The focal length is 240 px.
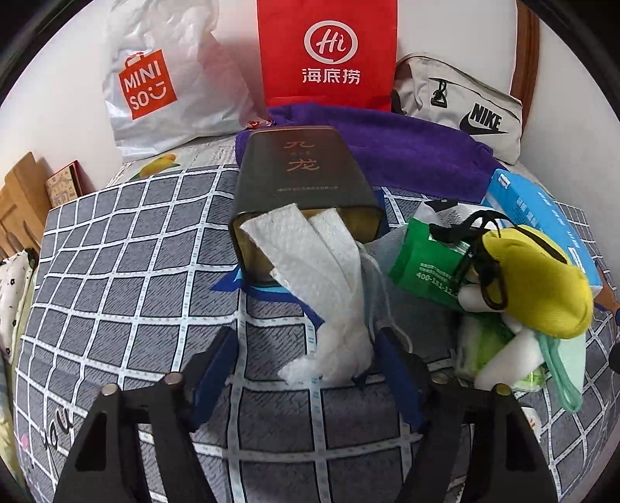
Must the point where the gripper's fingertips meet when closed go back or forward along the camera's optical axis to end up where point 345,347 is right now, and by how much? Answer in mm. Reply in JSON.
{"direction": "back", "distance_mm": 26}

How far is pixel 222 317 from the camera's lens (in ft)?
0.438

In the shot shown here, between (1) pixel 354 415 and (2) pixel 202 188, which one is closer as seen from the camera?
(1) pixel 354 415

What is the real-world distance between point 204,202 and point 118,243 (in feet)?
0.318

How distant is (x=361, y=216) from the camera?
4.49 inches

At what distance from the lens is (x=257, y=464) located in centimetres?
8.0

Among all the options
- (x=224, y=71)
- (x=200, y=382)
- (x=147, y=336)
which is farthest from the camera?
(x=224, y=71)

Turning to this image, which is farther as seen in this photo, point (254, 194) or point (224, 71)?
point (224, 71)

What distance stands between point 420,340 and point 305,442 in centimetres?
8.5

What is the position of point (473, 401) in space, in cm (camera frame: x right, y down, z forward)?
(5.8, 4.6, 5.8)

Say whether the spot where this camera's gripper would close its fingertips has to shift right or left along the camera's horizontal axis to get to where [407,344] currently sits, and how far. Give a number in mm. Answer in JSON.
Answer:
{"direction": "right", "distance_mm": 58}

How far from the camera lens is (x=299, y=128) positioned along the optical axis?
17.3 centimetres

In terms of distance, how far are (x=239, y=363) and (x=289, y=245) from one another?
68 mm

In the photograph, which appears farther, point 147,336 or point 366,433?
point 147,336

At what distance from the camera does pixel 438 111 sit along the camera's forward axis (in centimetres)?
31.1

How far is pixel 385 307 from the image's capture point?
129mm

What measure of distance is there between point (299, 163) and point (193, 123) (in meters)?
0.267

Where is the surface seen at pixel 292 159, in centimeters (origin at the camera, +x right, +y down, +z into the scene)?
(-0.8, -6.7, 13.5)

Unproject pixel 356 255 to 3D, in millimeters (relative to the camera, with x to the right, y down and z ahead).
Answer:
(23, -6, 108)

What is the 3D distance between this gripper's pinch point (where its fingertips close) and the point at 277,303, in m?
0.026

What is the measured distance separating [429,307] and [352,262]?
0.068 m

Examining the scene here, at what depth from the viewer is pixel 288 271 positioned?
3.95 inches

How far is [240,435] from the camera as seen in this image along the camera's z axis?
0.292ft

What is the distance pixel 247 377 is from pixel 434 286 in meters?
0.107

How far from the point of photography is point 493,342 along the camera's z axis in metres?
0.091

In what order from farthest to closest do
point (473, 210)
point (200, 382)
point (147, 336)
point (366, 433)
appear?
1. point (473, 210)
2. point (147, 336)
3. point (366, 433)
4. point (200, 382)

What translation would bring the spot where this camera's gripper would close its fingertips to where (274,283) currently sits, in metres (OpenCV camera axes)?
(-0.020, -0.025, 0.020)
